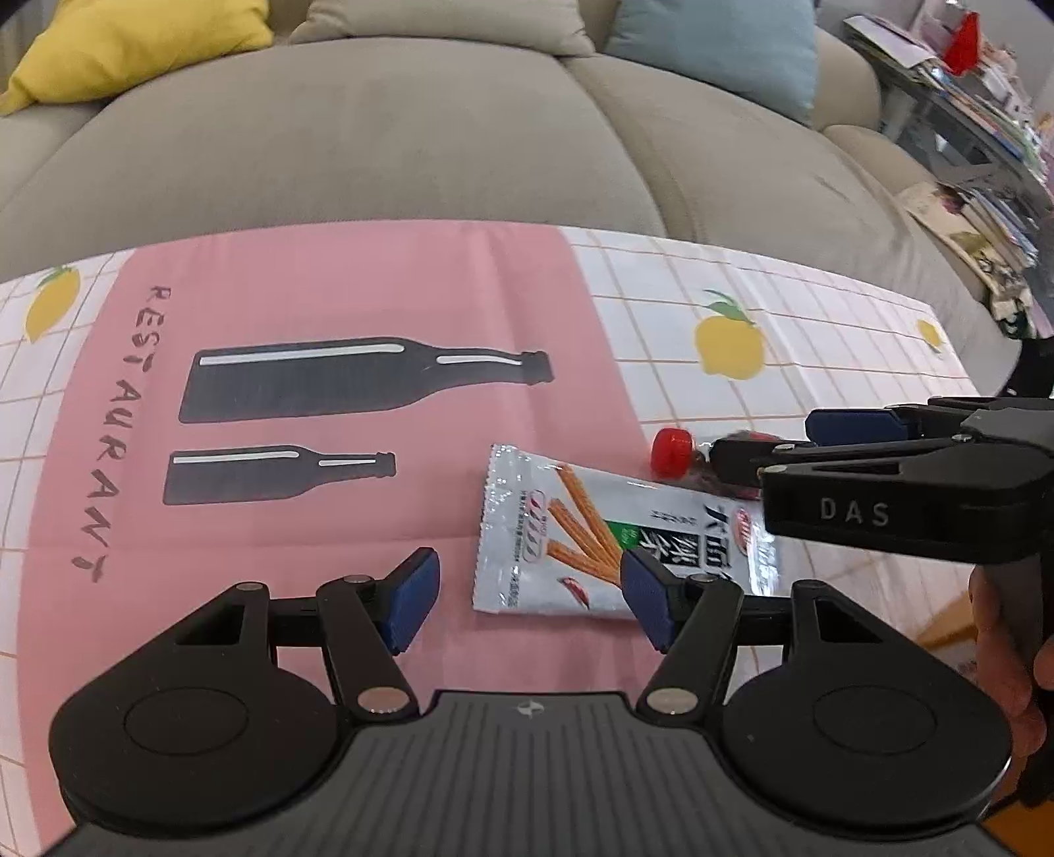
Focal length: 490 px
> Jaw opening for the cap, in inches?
0.7
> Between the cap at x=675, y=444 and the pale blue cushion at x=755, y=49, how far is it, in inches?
35.1
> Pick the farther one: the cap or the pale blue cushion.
pale blue cushion
